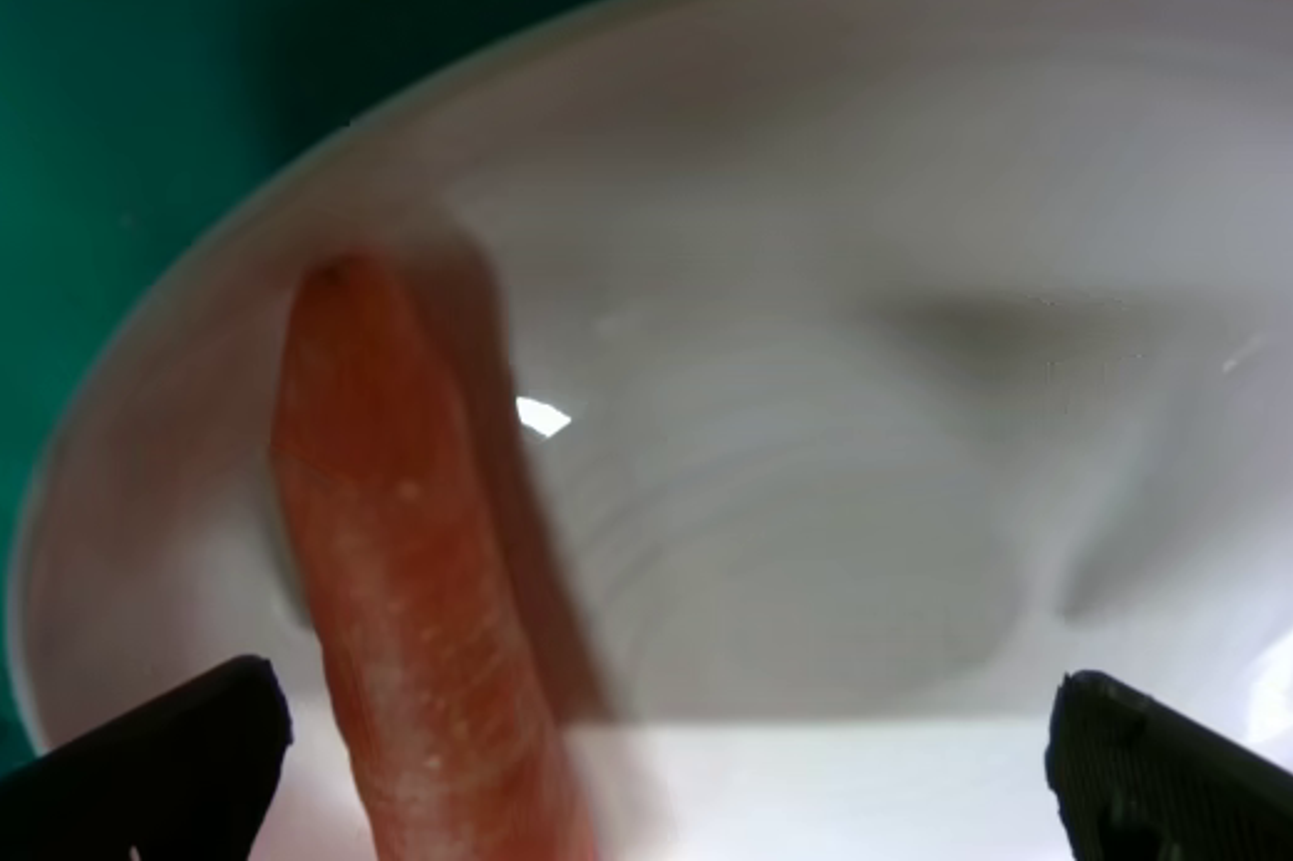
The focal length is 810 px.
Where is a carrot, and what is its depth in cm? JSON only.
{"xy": [438, 703], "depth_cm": 8.4}
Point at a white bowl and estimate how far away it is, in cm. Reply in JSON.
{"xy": [974, 244], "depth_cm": 7.5}
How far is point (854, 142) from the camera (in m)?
0.071
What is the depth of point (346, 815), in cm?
12.0
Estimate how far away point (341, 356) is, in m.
0.071
